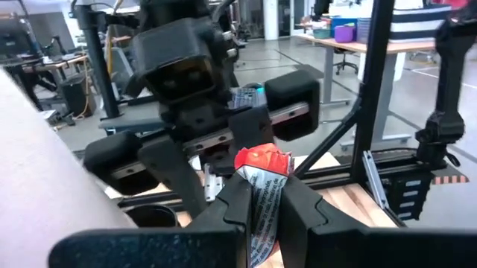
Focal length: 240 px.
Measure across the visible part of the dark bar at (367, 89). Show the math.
Actual size ≈ 4.5 cm
Endpoints: (360, 88), (379, 91)
Size in pixels = √((379 − 360)² + (91 − 88)²) = 19 px
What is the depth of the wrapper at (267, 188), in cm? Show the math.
Actual size ≈ 4.0 cm
Endpoints: (260, 145), (277, 248)
Size in pixels = √((277 − 260)² + (248 − 145)²) = 104 px
Distance from the camera = focal length × actual size / size in pixels = 240 × 4.0 / 104 = 9.2 cm
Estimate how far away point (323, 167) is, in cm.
76.2
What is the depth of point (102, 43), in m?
0.883
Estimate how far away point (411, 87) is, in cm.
368.8
